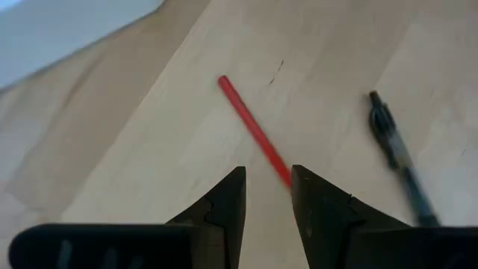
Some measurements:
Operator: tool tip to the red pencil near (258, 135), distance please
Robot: Around 6.8 centimeters.
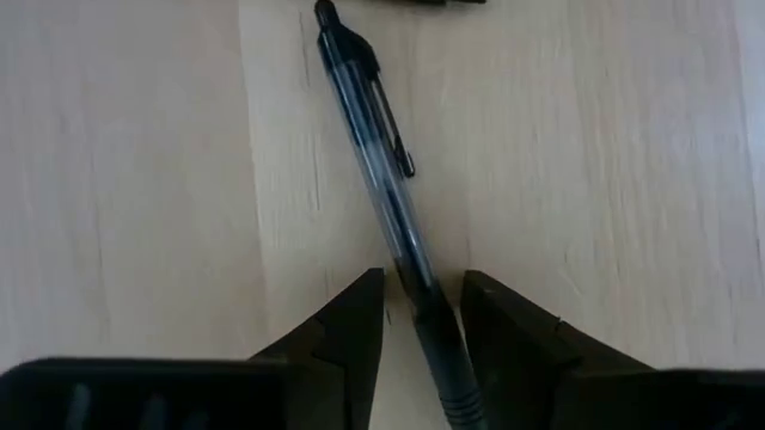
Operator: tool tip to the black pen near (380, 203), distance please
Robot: Around 3.0 centimeters.
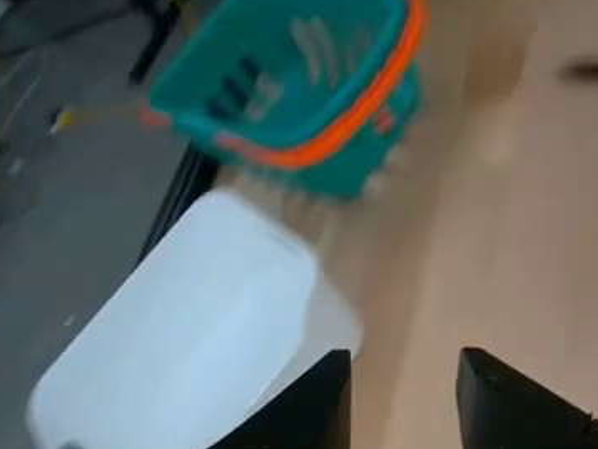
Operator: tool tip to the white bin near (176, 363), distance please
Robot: Around 34.8 centimeters.
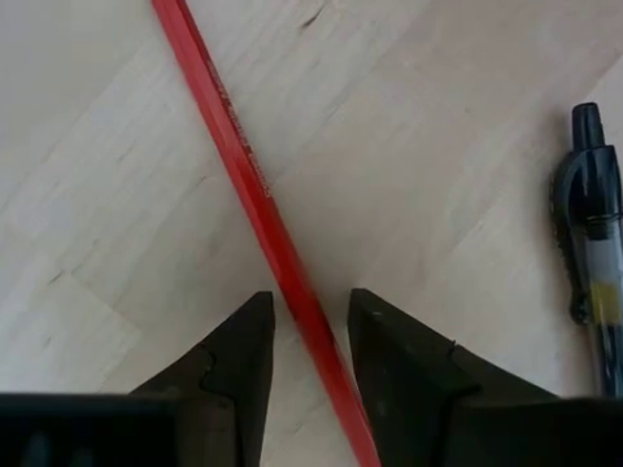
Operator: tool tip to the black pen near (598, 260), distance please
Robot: Around 7.1 centimeters.
